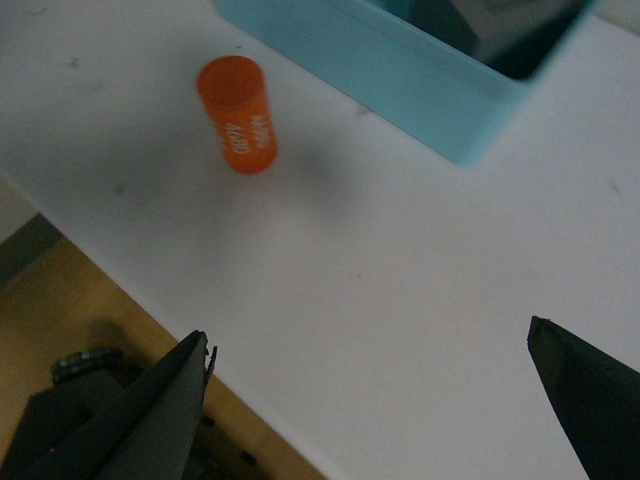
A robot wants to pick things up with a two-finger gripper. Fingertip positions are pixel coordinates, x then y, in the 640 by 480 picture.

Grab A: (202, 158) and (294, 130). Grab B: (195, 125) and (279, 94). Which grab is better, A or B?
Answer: B

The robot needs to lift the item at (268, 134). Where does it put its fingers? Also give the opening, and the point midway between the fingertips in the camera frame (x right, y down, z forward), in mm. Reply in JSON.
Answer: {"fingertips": [[194, 123], [283, 99]], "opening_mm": 68, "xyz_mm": [-60, -99, 294]}

